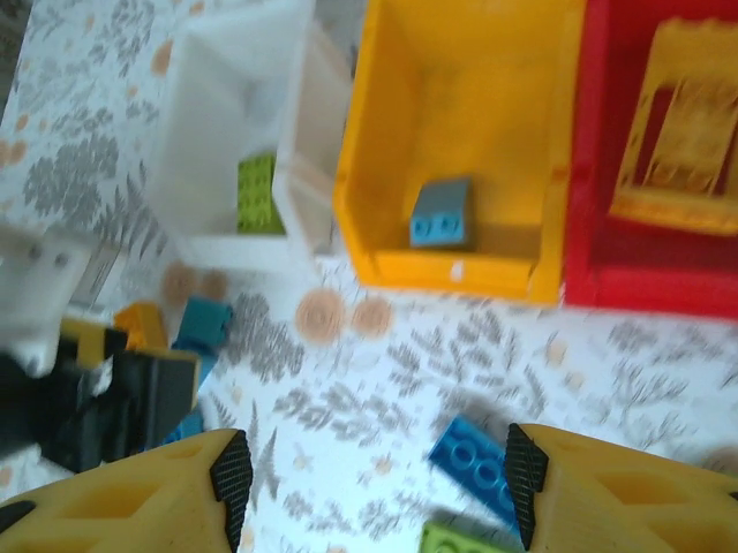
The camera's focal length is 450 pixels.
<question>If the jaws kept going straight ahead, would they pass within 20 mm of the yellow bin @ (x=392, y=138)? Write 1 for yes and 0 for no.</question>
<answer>0</answer>
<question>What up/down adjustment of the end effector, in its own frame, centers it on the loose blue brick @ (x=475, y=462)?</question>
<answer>Down: 130 mm</answer>
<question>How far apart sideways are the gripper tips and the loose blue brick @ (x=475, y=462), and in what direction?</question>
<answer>Right: 58 mm</answer>
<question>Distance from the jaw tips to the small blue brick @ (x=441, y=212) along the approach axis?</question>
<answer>186 mm</answer>
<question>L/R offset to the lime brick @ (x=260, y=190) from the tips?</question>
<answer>Left: 85 mm</answer>
